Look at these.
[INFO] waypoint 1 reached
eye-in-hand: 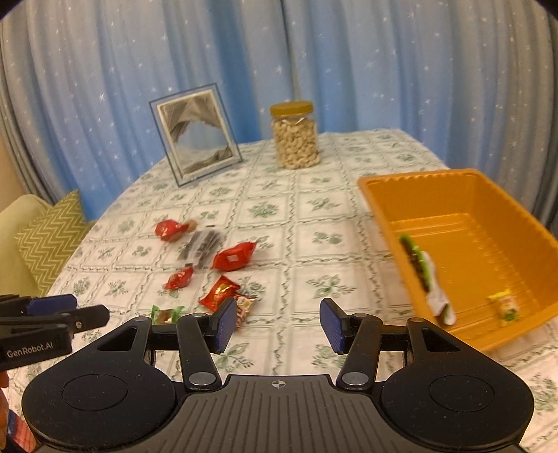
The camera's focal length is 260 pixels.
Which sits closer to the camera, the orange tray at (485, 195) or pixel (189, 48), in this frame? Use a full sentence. The nearer to the camera, of the orange tray at (485, 195) and pixel (189, 48), is the orange tray at (485, 195).
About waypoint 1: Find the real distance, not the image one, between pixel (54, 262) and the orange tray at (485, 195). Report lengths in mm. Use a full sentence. The segment joining pixel (54, 262) and the orange tray at (485, 195) has a length of 1265 mm.
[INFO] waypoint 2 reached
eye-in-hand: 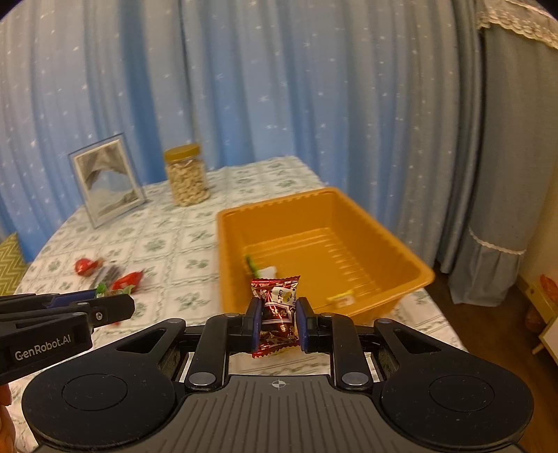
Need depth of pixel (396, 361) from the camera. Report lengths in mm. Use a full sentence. In this image, the depth of pixel (396, 361) is roughly 63 mm.
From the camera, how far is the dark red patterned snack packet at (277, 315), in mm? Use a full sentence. The z-distance from the camera to the dark red patterned snack packet at (277, 315) is 133 mm.
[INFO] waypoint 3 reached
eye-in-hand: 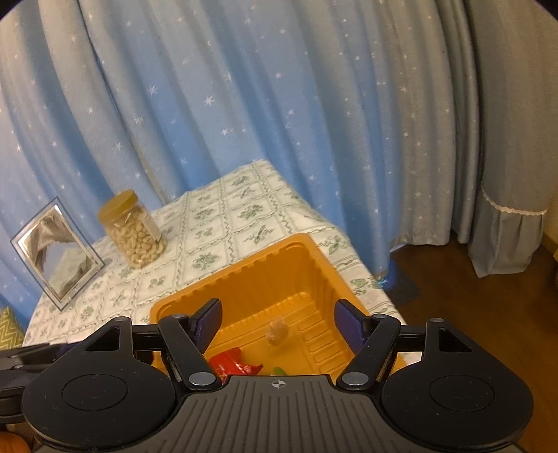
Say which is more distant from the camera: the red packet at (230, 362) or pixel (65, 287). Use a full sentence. When the red packet at (230, 362) and pixel (65, 287) are compared by camera distance, the farther is pixel (65, 287).
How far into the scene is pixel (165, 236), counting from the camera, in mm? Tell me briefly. Looking through the camera, pixel (165, 236) is about 547 mm away.
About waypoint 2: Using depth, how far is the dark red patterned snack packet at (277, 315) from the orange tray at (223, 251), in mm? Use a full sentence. The dark red patterned snack packet at (277, 315) and the orange tray at (223, 251) are 205 mm apart.
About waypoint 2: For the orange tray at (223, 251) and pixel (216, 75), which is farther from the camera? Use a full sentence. Given the orange tray at (223, 251) and pixel (216, 75), the farther one from the lens is pixel (216, 75).
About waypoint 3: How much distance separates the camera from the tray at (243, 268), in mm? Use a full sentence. Relative to the camera, the tray at (243, 268) sits at a depth of 293 mm.
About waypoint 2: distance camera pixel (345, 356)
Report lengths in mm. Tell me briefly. Along the camera's viewing axis, pixel (345, 356) is 67 mm out.
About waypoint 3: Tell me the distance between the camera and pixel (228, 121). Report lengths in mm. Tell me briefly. Measured from the camera, pixel (228, 121) is 655 mm away.
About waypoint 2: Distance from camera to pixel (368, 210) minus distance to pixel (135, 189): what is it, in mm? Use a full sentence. From the camera, pixel (368, 210) is more distant than pixel (135, 189) by 404 mm.
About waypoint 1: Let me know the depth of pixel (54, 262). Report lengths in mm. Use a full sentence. Relative to the camera, pixel (54, 262) sits at a depth of 740 mm.
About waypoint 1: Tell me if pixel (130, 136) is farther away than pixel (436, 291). yes
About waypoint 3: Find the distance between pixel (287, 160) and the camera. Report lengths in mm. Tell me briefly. Pixel (287, 160) has a depth from the camera of 838 mm.
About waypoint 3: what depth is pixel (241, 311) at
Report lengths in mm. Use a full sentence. Judging by eye, pixel (241, 311) is 309 mm from the camera.
